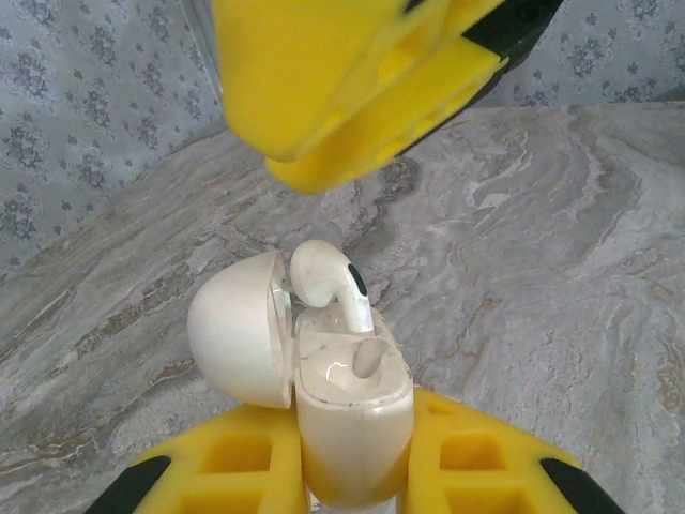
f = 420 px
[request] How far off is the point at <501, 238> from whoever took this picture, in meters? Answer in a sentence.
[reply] The point at <501, 238> appears at a camera distance of 0.361 m.
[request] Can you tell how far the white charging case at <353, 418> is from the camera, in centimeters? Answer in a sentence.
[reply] Relative to the camera, the white charging case at <353, 418> sits at a depth of 6.2 cm.
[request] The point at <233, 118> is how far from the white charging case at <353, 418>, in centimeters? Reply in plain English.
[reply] Straight-line distance, the white charging case at <353, 418> to the point at <233, 118>: 5.4 cm.
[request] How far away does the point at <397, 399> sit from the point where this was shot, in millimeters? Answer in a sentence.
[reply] The distance between the lens and the point at <397, 399> is 64 mm.
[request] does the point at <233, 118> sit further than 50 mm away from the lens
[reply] Yes
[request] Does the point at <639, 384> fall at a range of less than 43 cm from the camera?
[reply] Yes
